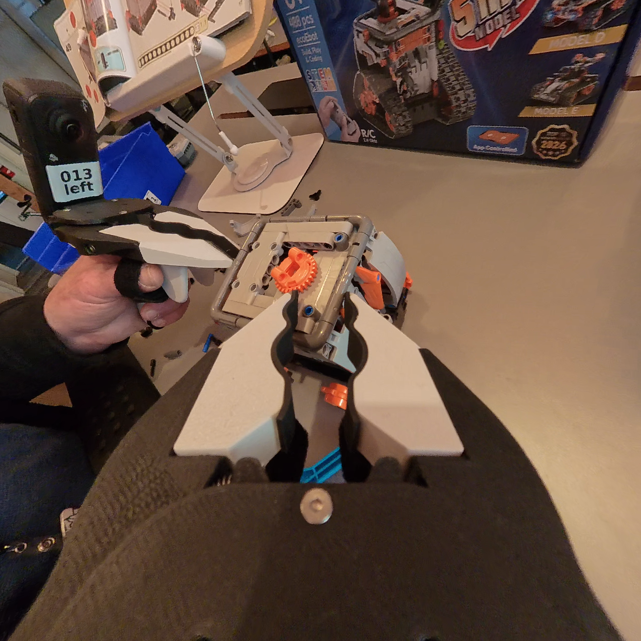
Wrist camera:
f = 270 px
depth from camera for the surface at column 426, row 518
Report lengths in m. 0.048
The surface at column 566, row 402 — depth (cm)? 17.0
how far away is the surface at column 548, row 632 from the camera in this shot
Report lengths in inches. 1.5
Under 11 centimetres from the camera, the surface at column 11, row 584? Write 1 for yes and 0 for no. 0
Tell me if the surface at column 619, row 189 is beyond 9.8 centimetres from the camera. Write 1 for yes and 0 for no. 1
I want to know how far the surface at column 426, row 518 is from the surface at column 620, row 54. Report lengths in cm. 29.1
